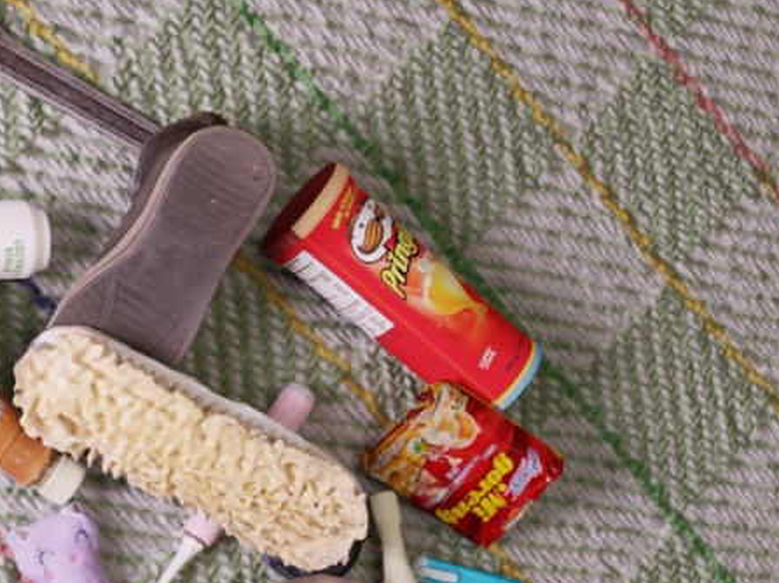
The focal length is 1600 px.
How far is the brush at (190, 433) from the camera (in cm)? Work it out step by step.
Edge pixels: (18, 360), (366, 536)
Actual size parallel to the image plane: about 26.9 cm
Apparent size = sqrt((366 - 18)^2 + (536 - 360)^2) = 390 px
Distance from the camera = focal length * actual size / apparent size = 1600 * 26.9 / 390 = 110.4 cm
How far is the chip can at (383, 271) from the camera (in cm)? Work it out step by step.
Edge pixels: (289, 199), (512, 404)
Actual size parallel to the image plane: about 22.8 cm
Apparent size = sqrt((512 - 289)^2 + (404 - 199)^2) = 303 px
Distance from the camera = focal length * actual size / apparent size = 1600 * 22.8 / 303 = 120.4 cm
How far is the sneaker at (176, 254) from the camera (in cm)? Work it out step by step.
Edge pixels: (233, 125), (118, 340)
Actual size parallel to the image plane: about 17.4 cm
Apparent size = sqrt((233 - 118)^2 + (340 - 125)^2) = 244 px
Distance from the camera = focal length * actual size / apparent size = 1600 * 17.4 / 244 = 114.1 cm
